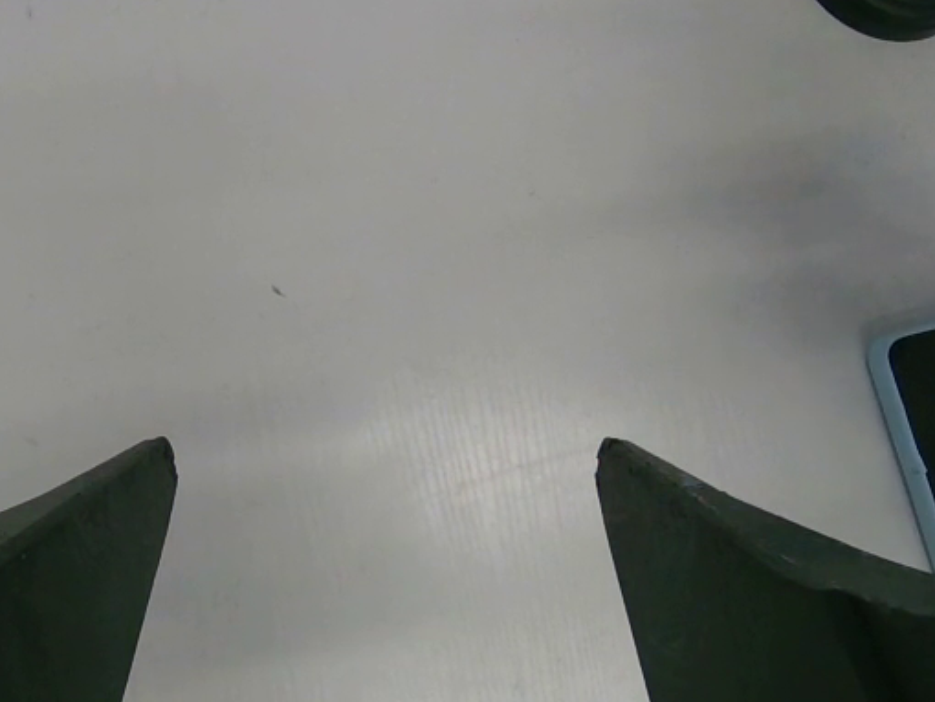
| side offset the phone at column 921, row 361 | right 26.6 cm |
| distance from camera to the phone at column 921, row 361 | 35.6 cm |
